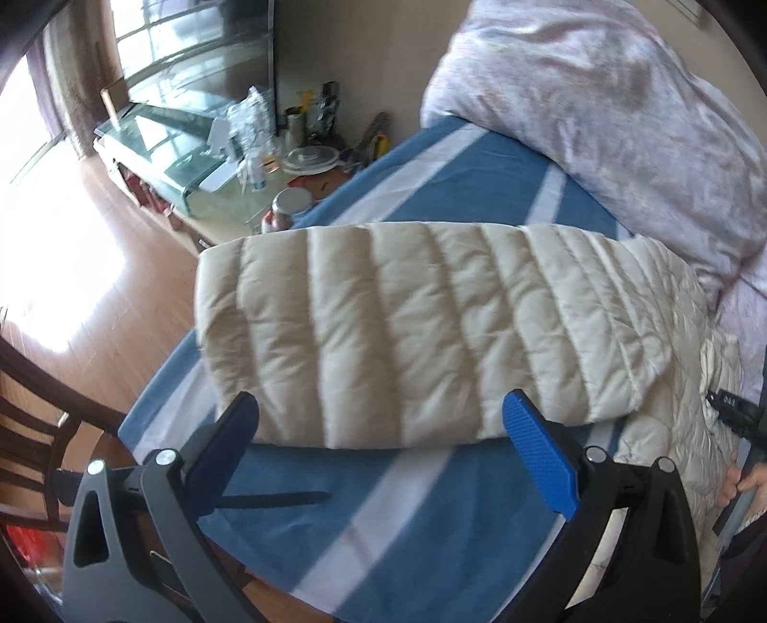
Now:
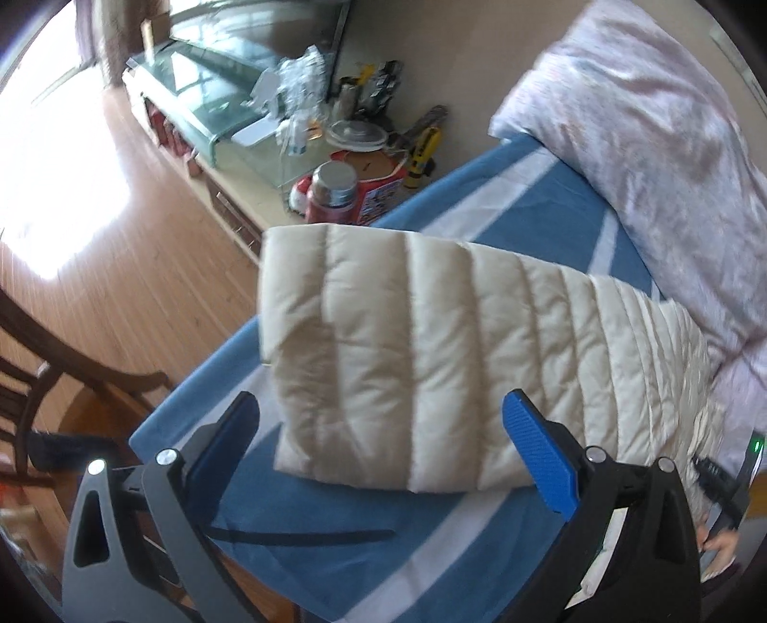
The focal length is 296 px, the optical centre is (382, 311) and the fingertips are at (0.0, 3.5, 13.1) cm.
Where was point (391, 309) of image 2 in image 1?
[289, 289]
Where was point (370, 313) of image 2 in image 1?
[271, 295]
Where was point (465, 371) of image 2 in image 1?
[360, 330]
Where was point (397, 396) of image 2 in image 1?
[301, 359]
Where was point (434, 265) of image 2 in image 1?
[328, 248]
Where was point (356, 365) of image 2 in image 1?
[264, 338]
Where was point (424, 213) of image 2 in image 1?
[333, 209]
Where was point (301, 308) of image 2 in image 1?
[220, 302]
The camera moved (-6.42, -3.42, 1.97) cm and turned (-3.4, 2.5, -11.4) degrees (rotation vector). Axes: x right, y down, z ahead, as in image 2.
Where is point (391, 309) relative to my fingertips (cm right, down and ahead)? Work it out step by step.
Match in image 1: (289, 289)
Lens distortion: small
Corrected for the turn = (289, 289) rotated by (3.4, -2.5, 11.4) degrees = (282, 251)
Parallax in x = 282 - 391 = -109 px
Pixels from centre = 282 - 382 = -100 px
Depth = (focal length * move right - pixels from centre * move ahead) / parallax = (296 * (-6.42) - (-100) * 1.97) / (-109) = (-1900.32 - (-197)) / (-109) = -1703.32 / (-109) = 15.6 cm
Right of the camera = (x - centre x) * depth / focal length = (391 - 382) * 15.6 / 296 = 0.5 cm
Down from the camera = (y - centre y) * depth / focal length = (309 - 311) * 15.6 / 296 = -0.1 cm
Offset = (right, down, depth) - fingertips = (0.5, -0.1, 15.6) - (0.0, 3.5, 13.1) = (0.5, -3.6, 2.5) cm
Is that point where the fingertips would close? no
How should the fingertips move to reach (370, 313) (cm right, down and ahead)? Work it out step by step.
Match in image 1: (271, 295)
Lens distortion: small
Corrected for the turn = (271, 295) rotated by (3.4, -2.5, 11.4) degrees = (263, 253)
Parallax in x = 263 - 370 = -107 px
Pixels from centre = 263 - 382 = -119 px
Depth = (focal length * move right - pixels from centre * move ahead) / parallax = (296 * (-6.42) - (-119) * 1.97) / (-107) = (-1900.32 - (-234.43)) / (-107) = -1665.89 / (-107) = 15.6 cm
Right of the camera = (x - centre x) * depth / focal length = (370 - 382) * 15.6 / 296 = -0.6 cm
Down from the camera = (y - centre y) * depth / focal length = (313 - 311) * 15.6 / 296 = 0.1 cm
Offset = (right, down, depth) - fingertips = (-0.6, 0.1, 15.6) - (0.0, 3.5, 13.1) = (-0.6, -3.4, 2.5) cm
Is that point where the fingertips would close? no
